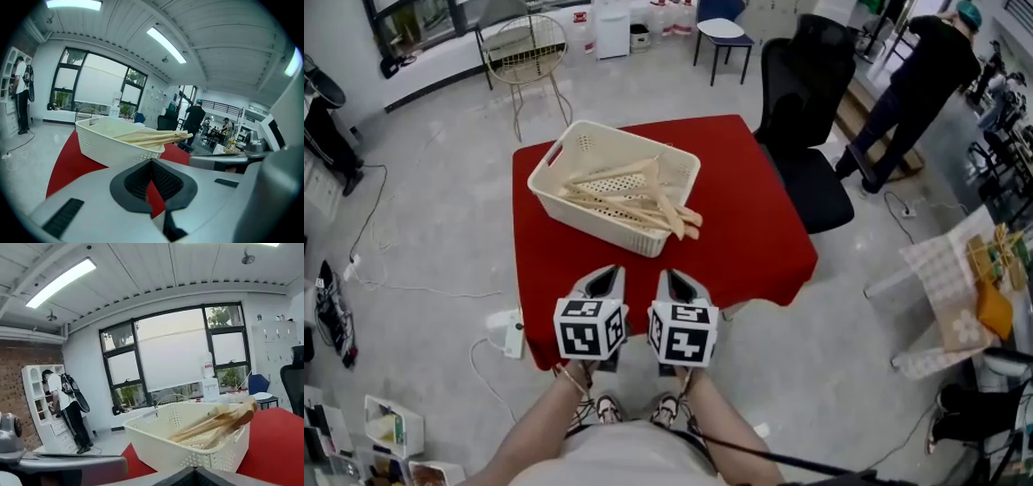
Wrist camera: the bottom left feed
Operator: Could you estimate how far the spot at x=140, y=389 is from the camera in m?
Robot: Around 3.33 m.
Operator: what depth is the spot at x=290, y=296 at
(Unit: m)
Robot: Around 2.09 m.
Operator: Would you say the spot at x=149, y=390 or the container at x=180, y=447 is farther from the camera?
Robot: The spot at x=149, y=390.
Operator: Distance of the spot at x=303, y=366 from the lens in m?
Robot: Around 0.57 m.
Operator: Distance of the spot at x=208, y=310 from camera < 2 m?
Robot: No.
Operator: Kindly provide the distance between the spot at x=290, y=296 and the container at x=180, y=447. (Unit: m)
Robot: Around 4.21 m.
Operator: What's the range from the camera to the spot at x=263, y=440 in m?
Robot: Around 0.27 m.
